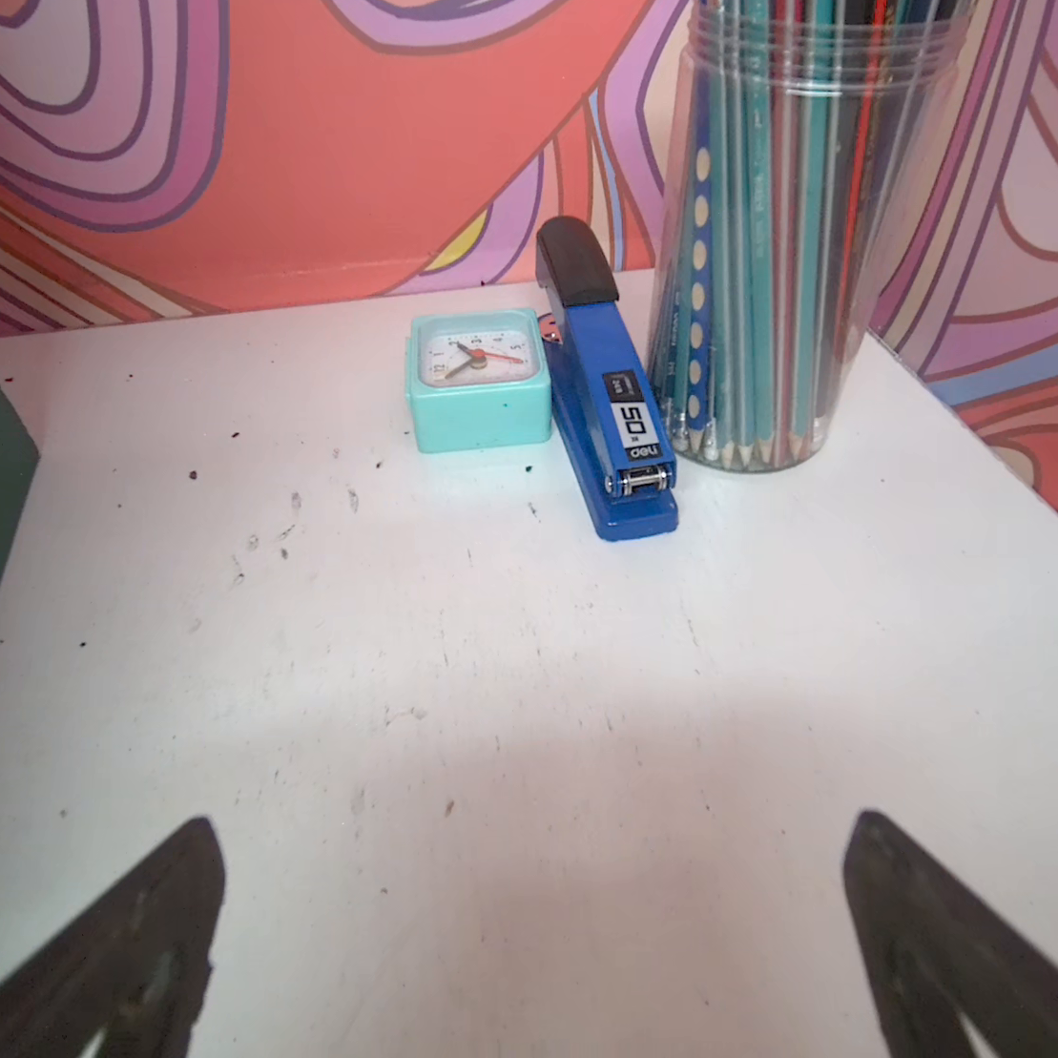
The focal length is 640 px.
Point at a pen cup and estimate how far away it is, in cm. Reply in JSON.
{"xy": [808, 106], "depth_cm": 19.4}
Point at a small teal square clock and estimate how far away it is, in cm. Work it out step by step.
Position in the image: (477, 376)
Edge pixels: (407, 386), (548, 375)
Apparent size = sqrt((548 - 407)**2 + (386 - 375)**2) = 141 px
Actual size ~ 6.2 cm
Distance from the camera = focal length * actual size / apparent size = 640 * 6.2 / 141 = 28.1 cm
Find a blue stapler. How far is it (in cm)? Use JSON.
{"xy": [611, 424], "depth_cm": 24.9}
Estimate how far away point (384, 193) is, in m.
0.388
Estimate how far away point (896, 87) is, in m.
0.193
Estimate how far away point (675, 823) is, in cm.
17.9
